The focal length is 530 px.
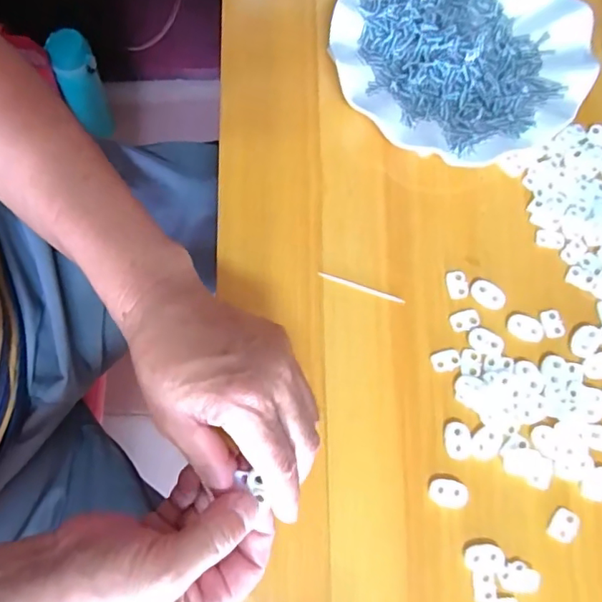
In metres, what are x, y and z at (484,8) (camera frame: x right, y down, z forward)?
(0.134, -0.226, 0.443)

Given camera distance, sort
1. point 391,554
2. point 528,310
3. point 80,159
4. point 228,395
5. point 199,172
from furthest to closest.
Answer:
point 199,172 > point 528,310 > point 391,554 > point 80,159 > point 228,395

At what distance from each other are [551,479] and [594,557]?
0.177 feet

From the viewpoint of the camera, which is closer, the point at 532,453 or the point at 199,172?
the point at 532,453

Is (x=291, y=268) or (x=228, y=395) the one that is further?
(x=291, y=268)

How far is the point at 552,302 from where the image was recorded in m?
0.407

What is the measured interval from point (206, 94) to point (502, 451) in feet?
2.616

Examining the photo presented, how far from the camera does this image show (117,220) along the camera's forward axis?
302 mm

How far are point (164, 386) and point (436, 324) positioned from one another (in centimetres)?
20.2

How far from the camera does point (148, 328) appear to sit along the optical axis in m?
0.282

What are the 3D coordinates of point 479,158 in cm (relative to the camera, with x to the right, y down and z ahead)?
(11.7, -9.9, 39.8)

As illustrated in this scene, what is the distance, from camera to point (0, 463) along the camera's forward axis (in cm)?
38.5

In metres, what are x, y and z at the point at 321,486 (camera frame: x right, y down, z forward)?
(0.010, 0.124, 0.370)

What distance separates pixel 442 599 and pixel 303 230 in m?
0.252

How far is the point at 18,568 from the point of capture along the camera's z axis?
0.259 metres

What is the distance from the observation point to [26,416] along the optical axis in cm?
40.5

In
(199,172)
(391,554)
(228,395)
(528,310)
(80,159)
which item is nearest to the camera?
(228,395)

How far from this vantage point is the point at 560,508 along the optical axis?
0.379m

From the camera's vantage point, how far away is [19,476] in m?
0.394

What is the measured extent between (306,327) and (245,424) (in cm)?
12.7

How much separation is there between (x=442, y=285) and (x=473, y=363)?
0.057m

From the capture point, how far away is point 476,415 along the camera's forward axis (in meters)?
0.379

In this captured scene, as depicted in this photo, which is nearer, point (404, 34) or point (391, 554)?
point (391, 554)
